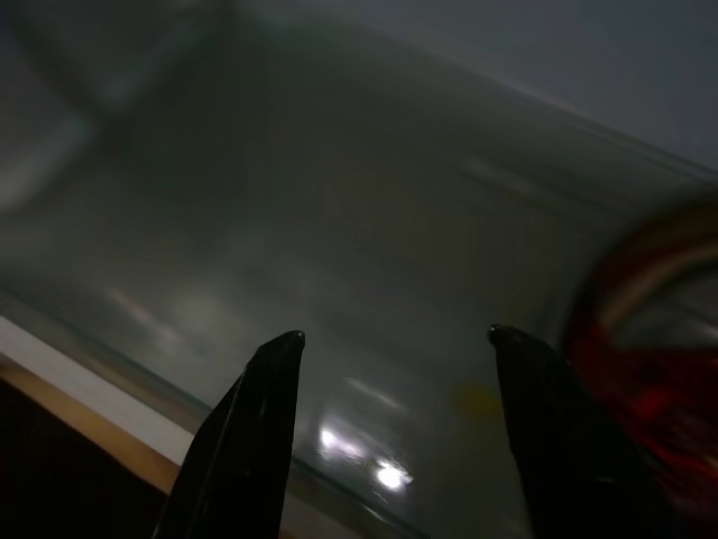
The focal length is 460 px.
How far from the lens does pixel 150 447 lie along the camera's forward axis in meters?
0.19

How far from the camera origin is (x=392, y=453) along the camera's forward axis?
192 mm

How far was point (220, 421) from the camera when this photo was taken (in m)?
0.08

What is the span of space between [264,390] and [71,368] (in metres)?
0.17

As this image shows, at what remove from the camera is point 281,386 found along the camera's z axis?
8.7 cm

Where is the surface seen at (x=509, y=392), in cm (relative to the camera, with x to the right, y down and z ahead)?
(3.2, 2.7, 9.5)

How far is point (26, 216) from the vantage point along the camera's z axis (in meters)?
0.25

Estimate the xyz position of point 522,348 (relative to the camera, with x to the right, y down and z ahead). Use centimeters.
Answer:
(3.3, 1.7, 9.2)

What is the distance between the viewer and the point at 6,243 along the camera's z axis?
24.5 cm

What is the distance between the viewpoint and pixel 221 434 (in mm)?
76

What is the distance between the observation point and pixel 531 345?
9.1 centimetres

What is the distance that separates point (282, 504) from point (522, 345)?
2.21 inches

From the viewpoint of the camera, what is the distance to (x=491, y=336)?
10.4cm

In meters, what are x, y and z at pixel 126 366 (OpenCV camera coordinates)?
(-0.113, 0.050, 0.220)

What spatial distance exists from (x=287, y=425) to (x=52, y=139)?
0.25 meters

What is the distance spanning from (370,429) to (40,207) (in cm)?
21.7
